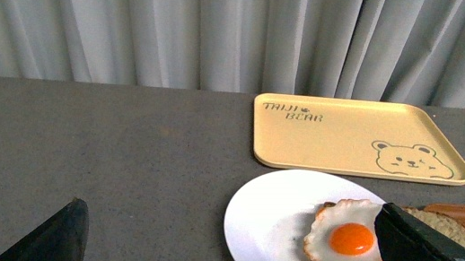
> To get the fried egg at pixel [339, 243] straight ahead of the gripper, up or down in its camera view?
down
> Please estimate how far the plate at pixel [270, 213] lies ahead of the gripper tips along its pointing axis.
24.6 cm
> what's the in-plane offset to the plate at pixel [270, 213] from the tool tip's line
right: 7.9 cm, down: 22.2 cm
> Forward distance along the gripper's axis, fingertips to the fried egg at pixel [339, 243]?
17.6 cm
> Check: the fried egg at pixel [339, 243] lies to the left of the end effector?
no
